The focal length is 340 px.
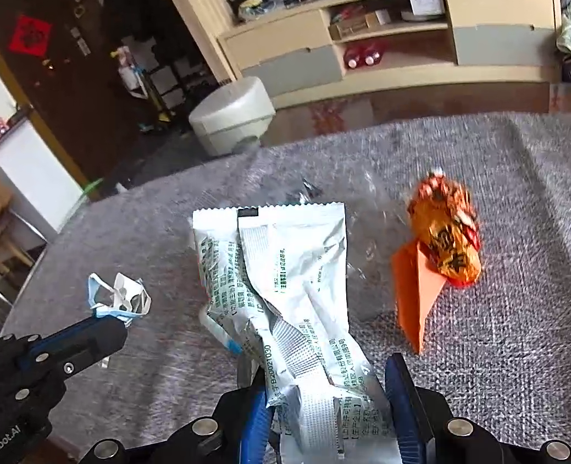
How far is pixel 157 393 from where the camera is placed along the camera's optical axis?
241 mm

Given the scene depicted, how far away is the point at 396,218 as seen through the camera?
272 mm

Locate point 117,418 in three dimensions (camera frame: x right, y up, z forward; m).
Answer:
(-0.155, -0.155, 0.240)

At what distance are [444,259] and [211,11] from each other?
165.9cm

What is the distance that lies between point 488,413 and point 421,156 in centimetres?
25.1

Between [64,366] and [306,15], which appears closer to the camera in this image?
[64,366]

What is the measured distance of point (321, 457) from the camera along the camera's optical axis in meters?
0.088

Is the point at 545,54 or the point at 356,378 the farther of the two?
the point at 545,54

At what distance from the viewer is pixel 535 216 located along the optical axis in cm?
21.5

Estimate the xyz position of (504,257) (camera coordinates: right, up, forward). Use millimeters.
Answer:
(155, -14, 205)

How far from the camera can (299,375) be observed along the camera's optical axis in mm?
96

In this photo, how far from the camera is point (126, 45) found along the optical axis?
1.828 m

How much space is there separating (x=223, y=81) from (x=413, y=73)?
862mm

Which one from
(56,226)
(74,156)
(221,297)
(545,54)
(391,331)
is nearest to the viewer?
(221,297)

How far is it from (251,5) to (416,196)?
1.642 meters

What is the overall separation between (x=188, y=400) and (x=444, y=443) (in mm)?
214

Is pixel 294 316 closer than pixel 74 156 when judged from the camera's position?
Yes

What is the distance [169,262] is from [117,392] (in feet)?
0.495

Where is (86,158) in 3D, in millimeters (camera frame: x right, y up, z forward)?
(-1274, 504, 1857)

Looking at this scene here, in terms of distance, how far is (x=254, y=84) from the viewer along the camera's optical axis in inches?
51.09

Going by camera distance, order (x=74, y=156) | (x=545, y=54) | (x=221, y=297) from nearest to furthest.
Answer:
(x=221, y=297), (x=545, y=54), (x=74, y=156)

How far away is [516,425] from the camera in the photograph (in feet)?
0.422

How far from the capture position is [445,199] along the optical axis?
0.189 meters
